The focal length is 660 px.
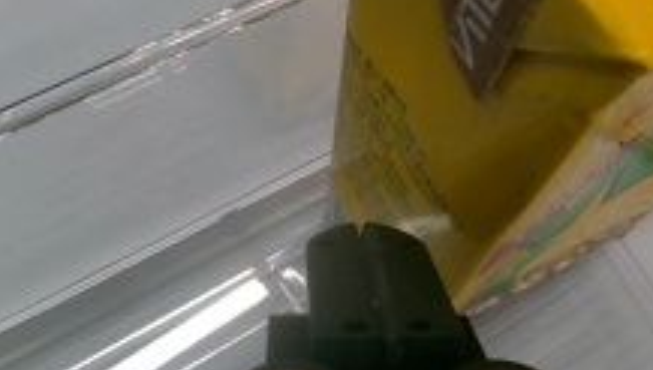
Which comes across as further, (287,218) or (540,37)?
(287,218)

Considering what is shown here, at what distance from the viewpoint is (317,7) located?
7.50 inches

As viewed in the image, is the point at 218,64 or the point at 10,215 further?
the point at 218,64

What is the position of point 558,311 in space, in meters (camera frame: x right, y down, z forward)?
(0.059, 0.033, 0.167)

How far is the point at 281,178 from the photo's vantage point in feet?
0.560

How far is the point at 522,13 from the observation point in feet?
0.212

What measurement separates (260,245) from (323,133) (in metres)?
0.035

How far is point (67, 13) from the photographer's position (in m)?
0.179

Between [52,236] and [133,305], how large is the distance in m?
0.027

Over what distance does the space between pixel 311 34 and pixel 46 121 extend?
75mm

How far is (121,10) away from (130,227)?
0.062 m

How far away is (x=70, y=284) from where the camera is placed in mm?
153

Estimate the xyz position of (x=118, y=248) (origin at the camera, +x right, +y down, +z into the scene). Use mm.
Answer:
(-51, 16, 158)

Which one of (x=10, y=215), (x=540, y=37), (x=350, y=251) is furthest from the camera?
(x=10, y=215)

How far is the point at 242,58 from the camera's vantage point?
18.1cm

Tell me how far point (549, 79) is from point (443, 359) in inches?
1.33

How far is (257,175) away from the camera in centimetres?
17.0

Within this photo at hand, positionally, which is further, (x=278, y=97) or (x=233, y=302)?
(x=278, y=97)

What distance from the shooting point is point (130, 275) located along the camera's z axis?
0.513 feet

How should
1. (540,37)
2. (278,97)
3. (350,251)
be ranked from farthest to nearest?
(278,97) → (350,251) → (540,37)

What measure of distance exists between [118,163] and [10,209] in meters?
0.028

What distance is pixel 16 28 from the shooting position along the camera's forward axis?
0.574 feet

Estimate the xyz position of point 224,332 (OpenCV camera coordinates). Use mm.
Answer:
(-25, 36, 155)
